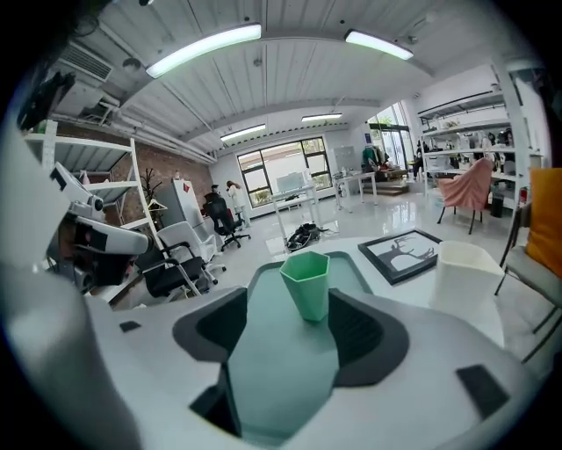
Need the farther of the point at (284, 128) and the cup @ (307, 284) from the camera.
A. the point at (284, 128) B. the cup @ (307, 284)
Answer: A.
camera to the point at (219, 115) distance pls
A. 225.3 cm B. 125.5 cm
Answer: A.
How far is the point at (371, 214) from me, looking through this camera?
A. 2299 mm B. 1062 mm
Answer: A.
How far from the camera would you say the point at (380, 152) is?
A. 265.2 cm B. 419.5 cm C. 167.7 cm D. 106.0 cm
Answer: B.
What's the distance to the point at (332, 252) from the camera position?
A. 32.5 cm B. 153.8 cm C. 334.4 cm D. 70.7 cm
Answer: A.
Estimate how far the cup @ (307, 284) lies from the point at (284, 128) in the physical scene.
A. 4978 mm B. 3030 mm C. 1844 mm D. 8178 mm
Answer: A.
